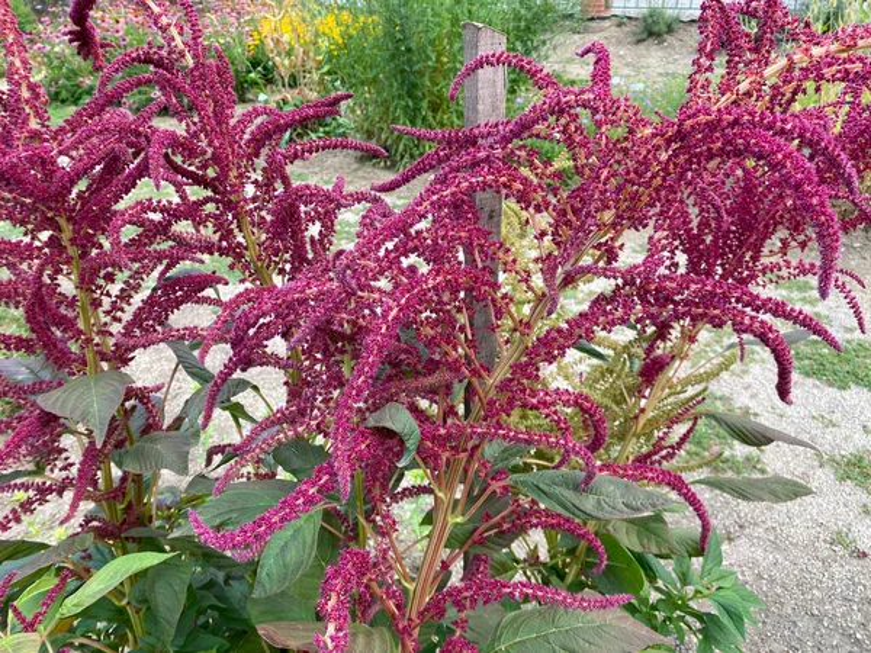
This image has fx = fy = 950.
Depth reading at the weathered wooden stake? I'd say 1.112 metres.
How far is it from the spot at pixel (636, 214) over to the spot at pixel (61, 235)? approx 0.548 metres
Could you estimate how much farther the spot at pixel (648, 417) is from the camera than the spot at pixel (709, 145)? By about 0.402 metres.
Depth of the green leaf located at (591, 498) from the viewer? Maybe 0.826 metres.
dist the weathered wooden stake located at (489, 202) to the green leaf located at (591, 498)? Around 0.418 metres, point to point.
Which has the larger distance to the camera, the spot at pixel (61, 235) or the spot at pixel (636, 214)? The spot at pixel (61, 235), I'd say.
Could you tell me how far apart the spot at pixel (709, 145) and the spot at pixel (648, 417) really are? I'd say 0.475 metres.
